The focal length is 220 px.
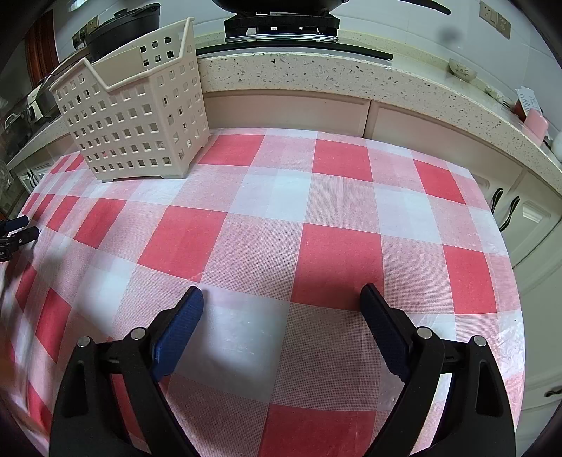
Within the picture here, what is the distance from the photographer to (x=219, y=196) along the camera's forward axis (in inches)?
6.64

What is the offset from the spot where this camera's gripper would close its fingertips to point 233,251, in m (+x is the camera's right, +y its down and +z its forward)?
(-0.033, -0.024, 0.009)

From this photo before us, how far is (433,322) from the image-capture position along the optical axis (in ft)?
0.338

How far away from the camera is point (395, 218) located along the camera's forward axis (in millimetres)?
153

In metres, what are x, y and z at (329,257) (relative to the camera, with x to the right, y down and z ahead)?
(0.030, 0.016, 0.134)

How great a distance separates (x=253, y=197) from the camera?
6.56 inches

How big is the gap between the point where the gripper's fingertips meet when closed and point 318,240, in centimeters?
4.1

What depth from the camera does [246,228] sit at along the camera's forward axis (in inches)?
5.86

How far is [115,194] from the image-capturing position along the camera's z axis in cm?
17.9

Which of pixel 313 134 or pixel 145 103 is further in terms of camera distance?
pixel 313 134

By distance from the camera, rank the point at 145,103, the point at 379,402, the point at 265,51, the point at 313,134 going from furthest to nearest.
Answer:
the point at 313,134 → the point at 265,51 → the point at 145,103 → the point at 379,402

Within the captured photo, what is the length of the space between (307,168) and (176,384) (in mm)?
190

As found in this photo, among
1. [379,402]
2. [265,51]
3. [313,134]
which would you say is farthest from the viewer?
[313,134]

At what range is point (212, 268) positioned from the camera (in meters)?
0.130

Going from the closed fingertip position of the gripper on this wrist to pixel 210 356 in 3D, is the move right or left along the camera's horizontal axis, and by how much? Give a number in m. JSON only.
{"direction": "left", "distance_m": 0.040}

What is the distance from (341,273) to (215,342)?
0.084 m

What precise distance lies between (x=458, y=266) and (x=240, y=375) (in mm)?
167

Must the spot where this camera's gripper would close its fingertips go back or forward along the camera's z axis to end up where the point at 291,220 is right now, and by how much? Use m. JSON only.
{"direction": "forward", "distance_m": 0.023}

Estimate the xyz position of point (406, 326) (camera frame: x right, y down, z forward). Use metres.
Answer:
(0.052, 0.039, 0.073)

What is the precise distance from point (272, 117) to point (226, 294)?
19.5cm

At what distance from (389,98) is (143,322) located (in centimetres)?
26.7

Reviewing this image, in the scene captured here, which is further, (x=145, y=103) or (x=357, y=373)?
(x=145, y=103)

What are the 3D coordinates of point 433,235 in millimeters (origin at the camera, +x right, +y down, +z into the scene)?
(121, 2, 142)

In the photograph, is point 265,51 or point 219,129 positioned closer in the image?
point 265,51

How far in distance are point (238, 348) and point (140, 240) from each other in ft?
0.371

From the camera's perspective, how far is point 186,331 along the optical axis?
0.089 meters

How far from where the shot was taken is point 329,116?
8.26 inches
